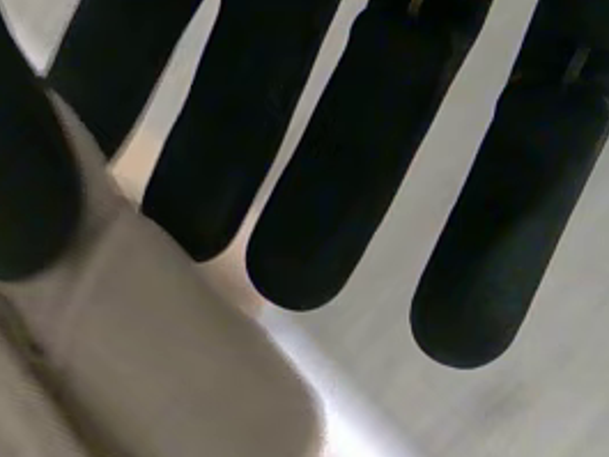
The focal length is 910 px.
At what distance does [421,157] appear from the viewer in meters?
0.61

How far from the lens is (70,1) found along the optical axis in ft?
2.40

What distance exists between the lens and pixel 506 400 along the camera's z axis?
0.57 metres

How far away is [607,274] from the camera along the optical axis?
0.56 meters

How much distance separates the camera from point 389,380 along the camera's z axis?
60.5cm

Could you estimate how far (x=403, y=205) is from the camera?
0.61 m

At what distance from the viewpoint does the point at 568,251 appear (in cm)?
57.0

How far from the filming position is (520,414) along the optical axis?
572mm

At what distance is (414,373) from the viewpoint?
599 mm
